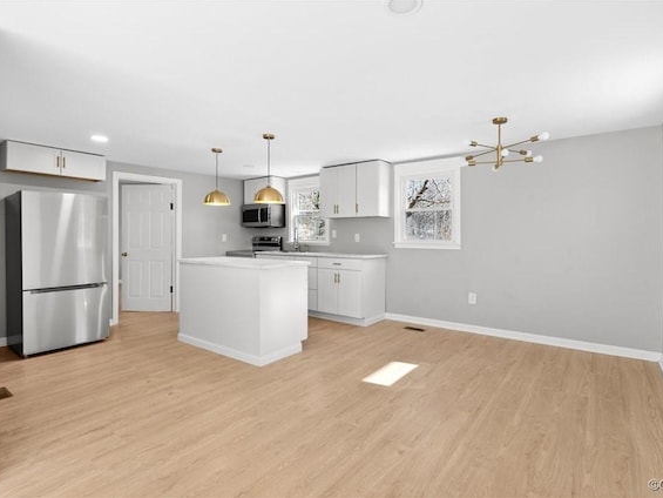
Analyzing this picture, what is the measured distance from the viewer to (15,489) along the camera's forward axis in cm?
187

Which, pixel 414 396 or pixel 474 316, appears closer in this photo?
pixel 414 396

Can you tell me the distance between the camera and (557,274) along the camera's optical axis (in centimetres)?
403

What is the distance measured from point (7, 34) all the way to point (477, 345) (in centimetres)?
452

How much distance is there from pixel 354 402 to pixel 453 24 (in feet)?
8.12

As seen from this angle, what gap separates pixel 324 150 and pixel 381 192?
40.6 inches

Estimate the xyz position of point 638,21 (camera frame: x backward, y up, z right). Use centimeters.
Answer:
(-185, 116, 157)

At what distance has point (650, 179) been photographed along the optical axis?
3.48 m

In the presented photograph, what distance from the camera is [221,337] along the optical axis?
391 cm

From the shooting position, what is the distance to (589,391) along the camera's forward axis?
9.36 ft

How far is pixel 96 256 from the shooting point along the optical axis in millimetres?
4392

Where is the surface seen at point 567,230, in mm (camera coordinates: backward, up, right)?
(-3951, 196, 2546)

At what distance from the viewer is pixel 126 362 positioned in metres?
3.73

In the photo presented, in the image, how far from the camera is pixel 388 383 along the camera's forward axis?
3.10 m

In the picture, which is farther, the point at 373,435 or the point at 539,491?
the point at 373,435

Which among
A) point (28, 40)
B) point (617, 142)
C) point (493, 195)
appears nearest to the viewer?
point (28, 40)

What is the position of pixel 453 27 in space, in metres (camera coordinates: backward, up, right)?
(-1.95, 1.16, 0.64)

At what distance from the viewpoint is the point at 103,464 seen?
6.72ft

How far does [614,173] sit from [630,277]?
3.46 feet

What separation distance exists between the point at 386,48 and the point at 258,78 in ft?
3.08

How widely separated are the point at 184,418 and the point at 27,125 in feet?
10.6

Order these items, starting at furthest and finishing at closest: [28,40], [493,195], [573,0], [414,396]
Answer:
[493,195]
[414,396]
[28,40]
[573,0]
